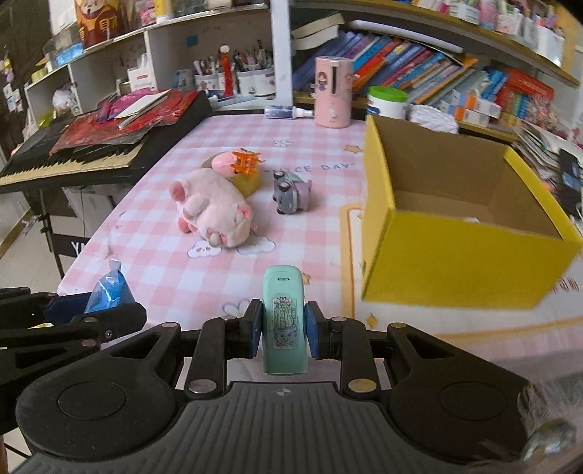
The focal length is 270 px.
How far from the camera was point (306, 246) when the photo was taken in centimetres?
32.8

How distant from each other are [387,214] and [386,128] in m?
0.213

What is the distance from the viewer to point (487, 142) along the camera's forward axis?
30.2 cm

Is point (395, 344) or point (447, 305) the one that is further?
point (447, 305)

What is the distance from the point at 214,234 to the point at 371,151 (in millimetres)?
208

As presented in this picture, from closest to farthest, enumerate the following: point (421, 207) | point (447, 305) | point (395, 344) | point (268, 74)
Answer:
point (395, 344)
point (447, 305)
point (421, 207)
point (268, 74)

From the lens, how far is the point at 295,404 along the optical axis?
2.01 inches

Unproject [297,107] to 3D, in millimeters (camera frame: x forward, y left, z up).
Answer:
(666, -44, 360)

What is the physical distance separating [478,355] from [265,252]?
272 mm

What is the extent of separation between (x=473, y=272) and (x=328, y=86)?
49.0cm

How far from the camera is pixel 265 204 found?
1.276 feet

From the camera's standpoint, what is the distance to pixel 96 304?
13.5 cm

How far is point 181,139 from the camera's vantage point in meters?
0.587

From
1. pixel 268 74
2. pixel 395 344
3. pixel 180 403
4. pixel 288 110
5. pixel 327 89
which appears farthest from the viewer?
pixel 268 74

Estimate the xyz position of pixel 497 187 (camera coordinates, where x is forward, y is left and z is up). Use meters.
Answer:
(0.338, -0.358, 0.090)

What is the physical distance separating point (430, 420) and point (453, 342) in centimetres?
24.3

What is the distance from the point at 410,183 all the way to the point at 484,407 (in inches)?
15.95

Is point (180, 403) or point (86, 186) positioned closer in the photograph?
point (180, 403)

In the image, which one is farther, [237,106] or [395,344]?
[237,106]

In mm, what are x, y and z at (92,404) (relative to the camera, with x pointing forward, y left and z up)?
(41, 41, -35)

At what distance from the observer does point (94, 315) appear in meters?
0.119

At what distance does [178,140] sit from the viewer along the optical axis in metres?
0.581

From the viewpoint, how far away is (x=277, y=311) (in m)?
0.134
